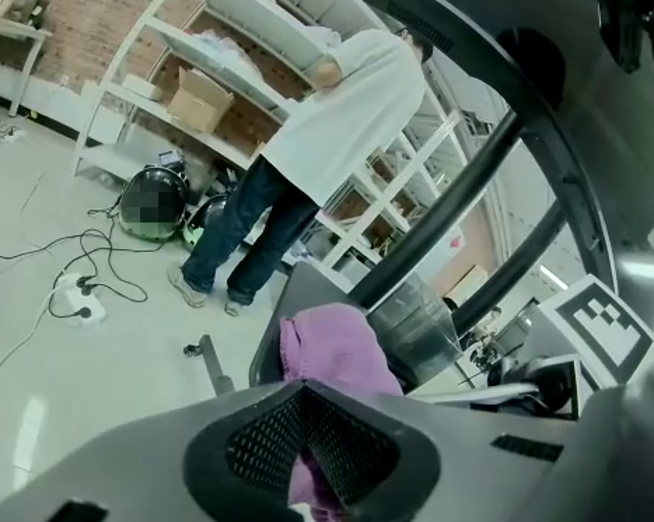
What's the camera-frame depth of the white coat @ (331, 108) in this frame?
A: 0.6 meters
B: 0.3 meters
A
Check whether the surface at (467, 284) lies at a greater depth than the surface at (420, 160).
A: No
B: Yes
B
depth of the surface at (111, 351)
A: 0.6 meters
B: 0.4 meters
B
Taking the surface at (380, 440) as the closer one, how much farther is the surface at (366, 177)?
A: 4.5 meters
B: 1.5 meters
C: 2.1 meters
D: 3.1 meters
B
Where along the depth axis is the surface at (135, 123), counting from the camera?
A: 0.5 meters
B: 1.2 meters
B
